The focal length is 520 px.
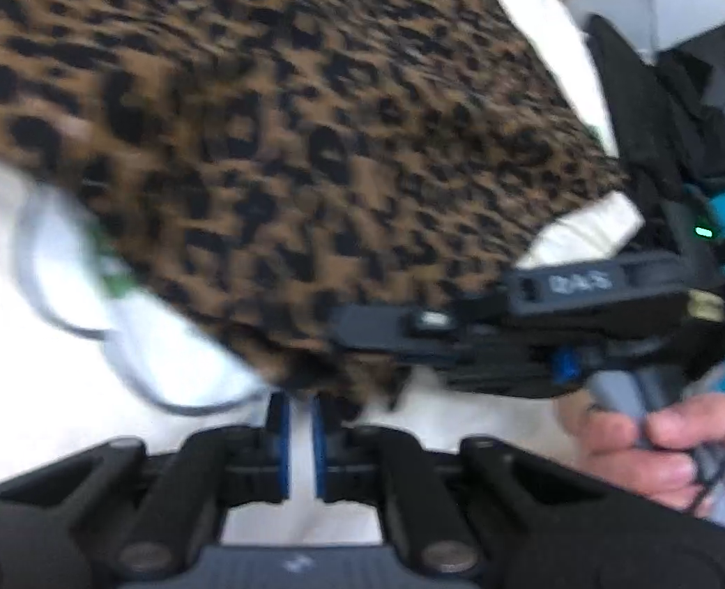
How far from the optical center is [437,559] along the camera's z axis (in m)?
0.065

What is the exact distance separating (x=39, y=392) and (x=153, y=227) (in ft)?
0.237

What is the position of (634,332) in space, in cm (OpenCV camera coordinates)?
(12.1, 1.7, 20.4)

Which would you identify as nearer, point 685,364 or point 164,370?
point 164,370

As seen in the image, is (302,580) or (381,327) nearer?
(302,580)

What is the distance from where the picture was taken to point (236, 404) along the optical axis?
0.615ft

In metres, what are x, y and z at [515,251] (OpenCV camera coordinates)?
(0.101, -0.027, 0.328)

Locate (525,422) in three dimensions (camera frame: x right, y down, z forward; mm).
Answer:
(102, 79, 302)

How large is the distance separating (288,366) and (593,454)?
0.149m

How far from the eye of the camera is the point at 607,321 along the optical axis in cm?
19.3

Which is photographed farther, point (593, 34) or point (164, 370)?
point (593, 34)

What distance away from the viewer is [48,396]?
0.142 meters

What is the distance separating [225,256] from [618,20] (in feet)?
2.608

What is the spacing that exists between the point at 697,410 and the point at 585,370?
61 mm

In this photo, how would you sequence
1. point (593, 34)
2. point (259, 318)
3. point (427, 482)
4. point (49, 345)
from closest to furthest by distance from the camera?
point (427, 482)
point (49, 345)
point (259, 318)
point (593, 34)

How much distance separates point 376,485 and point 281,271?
0.118m

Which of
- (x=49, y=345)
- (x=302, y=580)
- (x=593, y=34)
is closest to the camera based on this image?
(x=302, y=580)

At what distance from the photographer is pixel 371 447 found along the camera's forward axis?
10.8cm

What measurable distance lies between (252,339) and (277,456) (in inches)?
3.72

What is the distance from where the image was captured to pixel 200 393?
0.588 feet

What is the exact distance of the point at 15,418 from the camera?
0.134 m

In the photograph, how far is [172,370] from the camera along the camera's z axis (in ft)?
0.569

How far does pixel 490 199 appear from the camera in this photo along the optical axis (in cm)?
32.8
